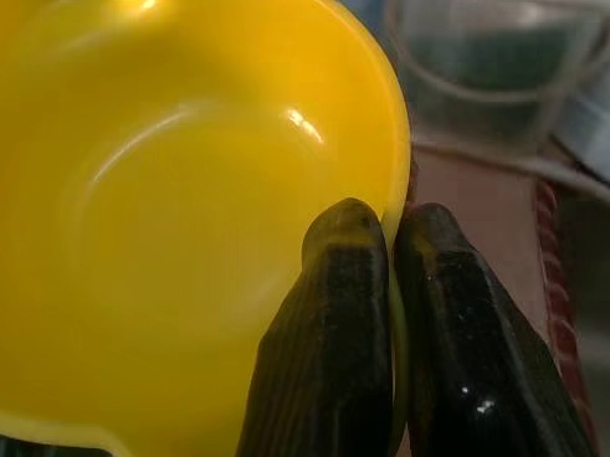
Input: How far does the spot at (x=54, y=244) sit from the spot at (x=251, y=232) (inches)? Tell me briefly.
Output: Roughly 2.2 in.
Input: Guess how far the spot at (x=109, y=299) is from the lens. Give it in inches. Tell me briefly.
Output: Close to 5.5 in.
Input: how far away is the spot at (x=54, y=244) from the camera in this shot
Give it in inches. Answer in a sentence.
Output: Its depth is about 5.7 in.
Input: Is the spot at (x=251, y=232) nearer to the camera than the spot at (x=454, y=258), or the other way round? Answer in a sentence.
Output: The spot at (x=454, y=258) is closer to the camera.
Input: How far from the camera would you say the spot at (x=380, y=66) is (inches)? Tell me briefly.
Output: Estimated at 4.3 in.
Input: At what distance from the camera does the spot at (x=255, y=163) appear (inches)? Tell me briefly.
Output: Roughly 6.0 in.
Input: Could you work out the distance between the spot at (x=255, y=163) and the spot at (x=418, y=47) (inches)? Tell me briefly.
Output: Roughly 6.2 in in a straight line.
